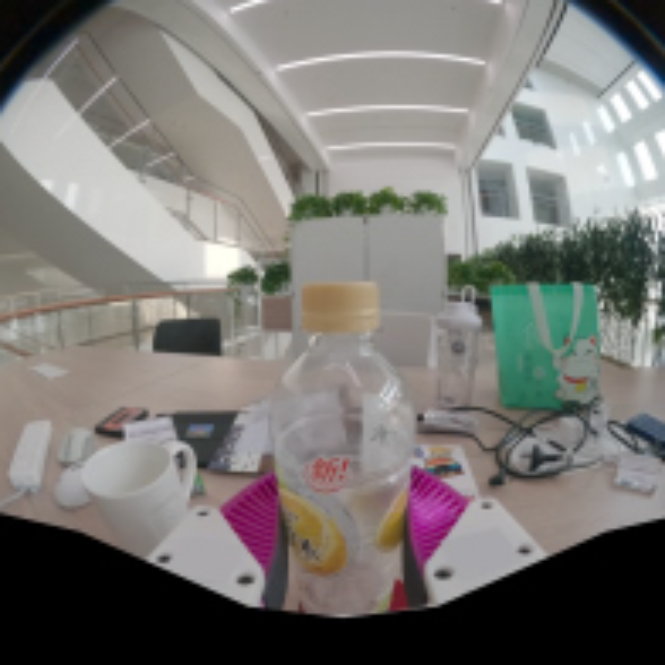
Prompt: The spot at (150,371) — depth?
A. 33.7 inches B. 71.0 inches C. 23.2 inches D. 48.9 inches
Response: A

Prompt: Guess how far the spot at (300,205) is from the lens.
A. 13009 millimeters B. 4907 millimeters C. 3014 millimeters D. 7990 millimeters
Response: C

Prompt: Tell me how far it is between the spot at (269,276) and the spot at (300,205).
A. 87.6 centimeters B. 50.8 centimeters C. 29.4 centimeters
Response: A

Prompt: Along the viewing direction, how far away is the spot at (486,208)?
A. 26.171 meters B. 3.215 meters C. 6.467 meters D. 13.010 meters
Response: C

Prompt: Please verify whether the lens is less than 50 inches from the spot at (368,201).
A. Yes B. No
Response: B

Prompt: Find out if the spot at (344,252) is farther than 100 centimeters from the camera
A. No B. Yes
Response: B

